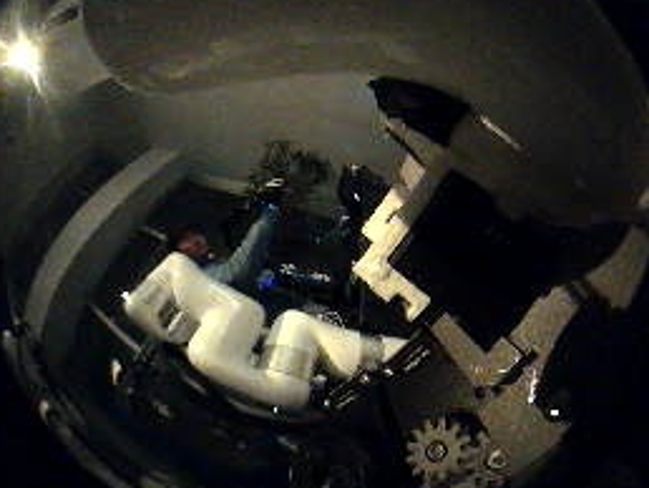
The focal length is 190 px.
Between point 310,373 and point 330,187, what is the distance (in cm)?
219.7

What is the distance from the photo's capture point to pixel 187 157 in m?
2.376

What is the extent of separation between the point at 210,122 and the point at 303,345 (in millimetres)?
2712

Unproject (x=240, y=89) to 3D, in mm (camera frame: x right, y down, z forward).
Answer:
(-924, -1629, 1521)

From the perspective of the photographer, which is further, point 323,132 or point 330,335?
point 323,132

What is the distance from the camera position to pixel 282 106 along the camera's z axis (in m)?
1.624

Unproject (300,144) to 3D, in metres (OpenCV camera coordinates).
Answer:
(-0.270, -1.095, 1.921)

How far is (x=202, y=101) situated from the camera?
65.64 inches

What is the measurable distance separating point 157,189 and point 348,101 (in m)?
2.856

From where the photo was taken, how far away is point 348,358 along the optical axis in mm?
299

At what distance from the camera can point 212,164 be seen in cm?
239.7

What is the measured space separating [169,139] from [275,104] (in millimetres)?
2021

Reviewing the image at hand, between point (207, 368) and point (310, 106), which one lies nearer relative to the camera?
point (207, 368)

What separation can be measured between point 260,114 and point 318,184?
107.5 centimetres

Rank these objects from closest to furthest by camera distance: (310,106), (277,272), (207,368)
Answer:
(207,368) → (277,272) → (310,106)

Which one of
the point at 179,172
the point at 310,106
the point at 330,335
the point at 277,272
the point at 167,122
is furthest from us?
the point at 179,172

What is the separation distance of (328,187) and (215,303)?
216.3 cm

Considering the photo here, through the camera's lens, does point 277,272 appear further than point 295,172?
No

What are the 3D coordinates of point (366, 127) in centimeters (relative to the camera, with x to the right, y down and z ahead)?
(41.1, -114.0, 162.7)

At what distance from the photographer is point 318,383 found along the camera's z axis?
1.510ft

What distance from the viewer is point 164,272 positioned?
0.311 m

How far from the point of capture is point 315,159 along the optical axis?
201.7 cm

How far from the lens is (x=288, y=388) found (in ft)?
0.775
